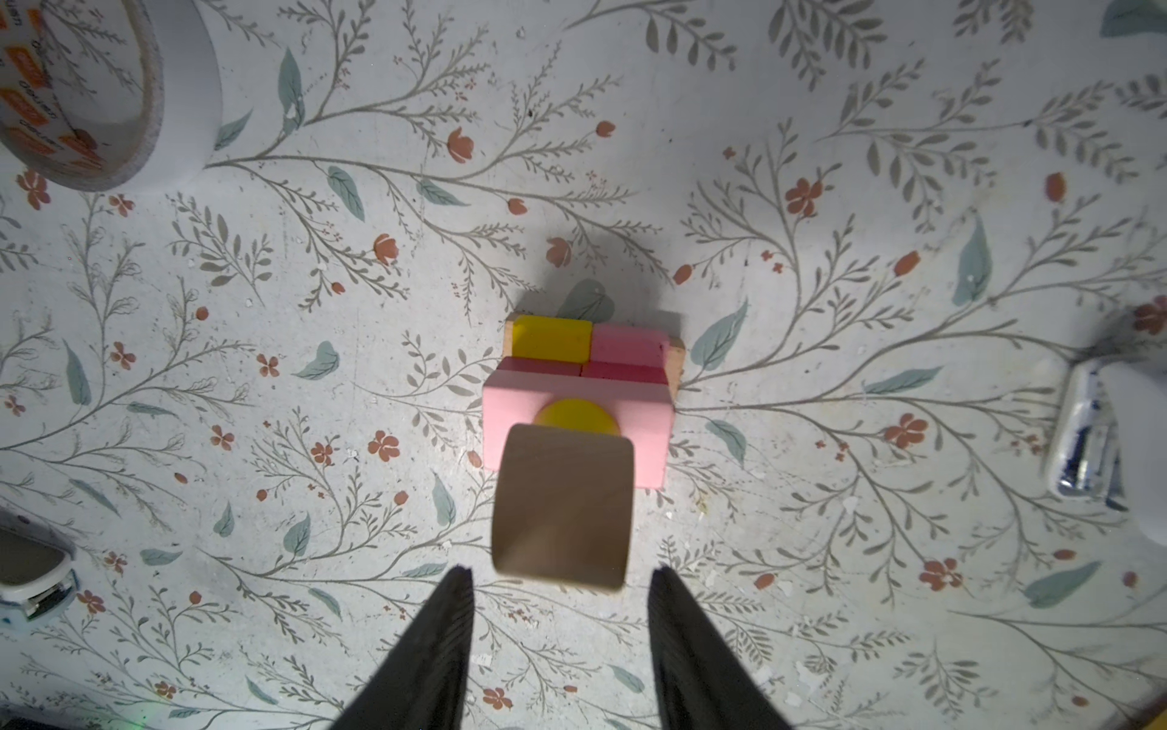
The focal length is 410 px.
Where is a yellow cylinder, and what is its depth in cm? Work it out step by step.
Pixel: (576, 414)
Edges: (541, 409), (615, 420)
Size in pixels = sqrt((615 - 541)^2 + (420 - 409)^2) = 75 px
True size: about 2.3 cm
Depth = focal length * true size / size in pixels = 410 * 2.3 / 75 = 12.6 cm
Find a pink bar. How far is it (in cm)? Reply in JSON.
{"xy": [648, 435], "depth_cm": 12.7}
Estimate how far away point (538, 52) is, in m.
0.154
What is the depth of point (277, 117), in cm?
17.1
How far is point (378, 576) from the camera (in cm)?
23.7
